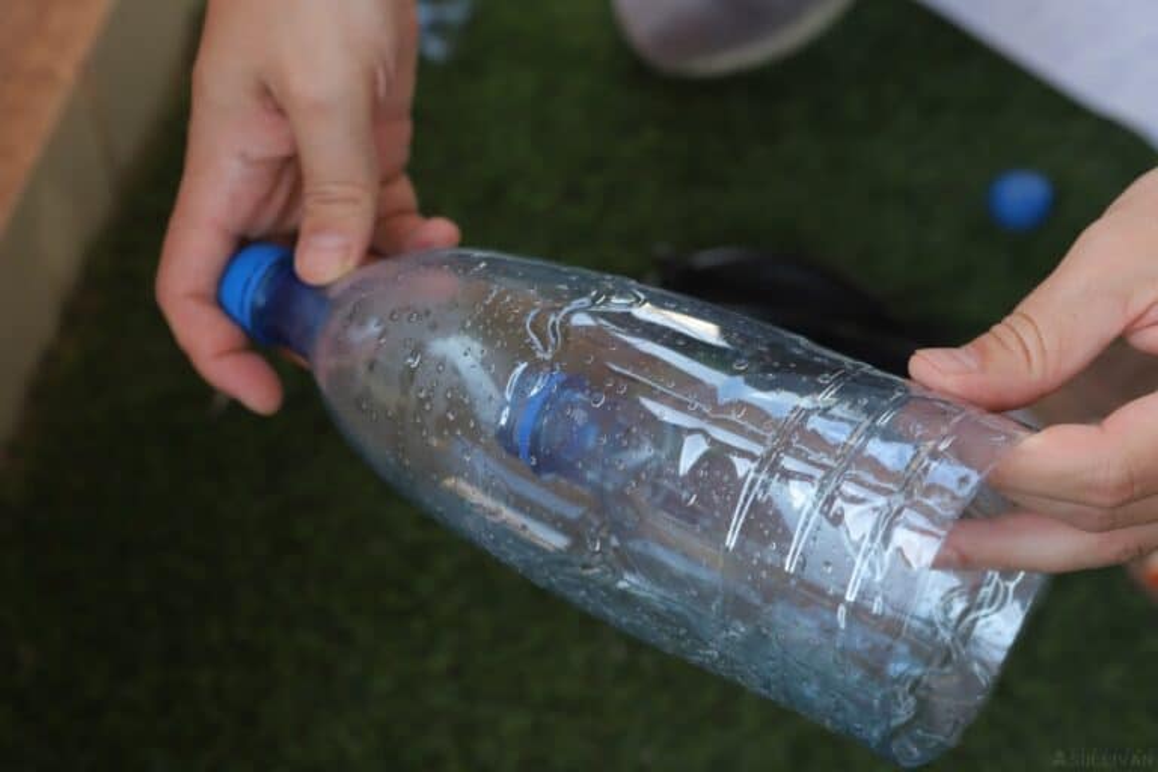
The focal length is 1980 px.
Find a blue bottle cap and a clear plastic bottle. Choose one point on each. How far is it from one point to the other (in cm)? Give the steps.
Blue bottle cap: pixel (249, 279), depth ~ 63.2 cm
Clear plastic bottle: pixel (673, 475), depth ~ 60.7 cm
Difference in the image plane ~ 14.7 cm
Depth difference = 63.2 - 60.7 = 2.5 cm
Straight-line distance = sqrt(difference in the image plane**2 + depth difference**2) = sqrt(14.7**2 + 2.5**2) = 14.9 cm
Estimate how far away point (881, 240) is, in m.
0.894
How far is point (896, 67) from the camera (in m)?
0.939
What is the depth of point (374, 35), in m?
0.628
